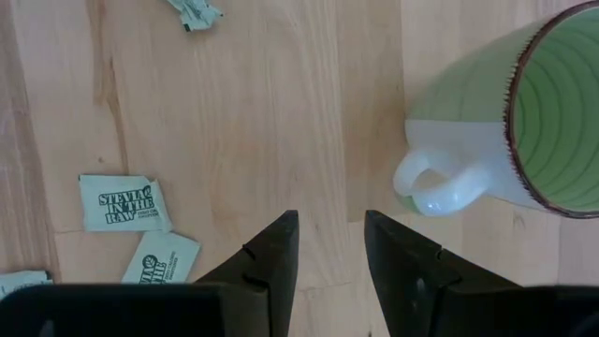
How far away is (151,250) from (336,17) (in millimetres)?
194

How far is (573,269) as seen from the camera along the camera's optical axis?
0.861 ft

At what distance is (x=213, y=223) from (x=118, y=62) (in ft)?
0.372

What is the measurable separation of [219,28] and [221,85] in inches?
1.37

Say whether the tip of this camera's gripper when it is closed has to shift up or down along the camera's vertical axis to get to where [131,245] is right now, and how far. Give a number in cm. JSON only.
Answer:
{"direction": "down", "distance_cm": 2.9}

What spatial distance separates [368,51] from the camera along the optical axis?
0.207 metres

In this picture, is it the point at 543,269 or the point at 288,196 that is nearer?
the point at 288,196

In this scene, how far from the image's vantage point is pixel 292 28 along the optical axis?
0.196 m

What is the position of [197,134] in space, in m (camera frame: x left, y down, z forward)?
(0.066, -0.023, 0.191)

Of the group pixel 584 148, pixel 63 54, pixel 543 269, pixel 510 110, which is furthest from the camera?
pixel 543 269

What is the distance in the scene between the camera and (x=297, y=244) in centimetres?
9.6

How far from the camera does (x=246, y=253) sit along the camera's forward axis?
71mm

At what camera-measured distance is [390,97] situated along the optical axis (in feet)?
0.702

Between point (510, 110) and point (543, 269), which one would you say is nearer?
point (510, 110)

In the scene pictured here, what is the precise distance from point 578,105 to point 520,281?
0.556 ft

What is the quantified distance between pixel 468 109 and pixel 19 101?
9.41 inches

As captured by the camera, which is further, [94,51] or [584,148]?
[94,51]

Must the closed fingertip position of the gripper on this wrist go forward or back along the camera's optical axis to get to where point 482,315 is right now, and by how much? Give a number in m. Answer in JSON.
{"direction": "back", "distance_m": 0.062}

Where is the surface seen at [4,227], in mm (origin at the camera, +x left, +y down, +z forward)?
(175, 33, 176)

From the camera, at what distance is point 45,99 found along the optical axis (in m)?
0.173

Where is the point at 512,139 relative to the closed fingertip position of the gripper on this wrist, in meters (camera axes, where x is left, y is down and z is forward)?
(-0.071, -0.031, 0.007)

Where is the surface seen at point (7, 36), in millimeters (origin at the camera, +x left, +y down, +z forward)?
(163, -75, 166)

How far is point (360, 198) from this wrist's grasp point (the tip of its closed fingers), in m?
0.113

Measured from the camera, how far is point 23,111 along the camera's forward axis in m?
0.172

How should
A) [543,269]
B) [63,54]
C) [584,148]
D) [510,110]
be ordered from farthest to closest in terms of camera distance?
[543,269], [63,54], [584,148], [510,110]

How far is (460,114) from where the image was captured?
14.0 centimetres

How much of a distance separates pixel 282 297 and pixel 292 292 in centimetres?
2.1
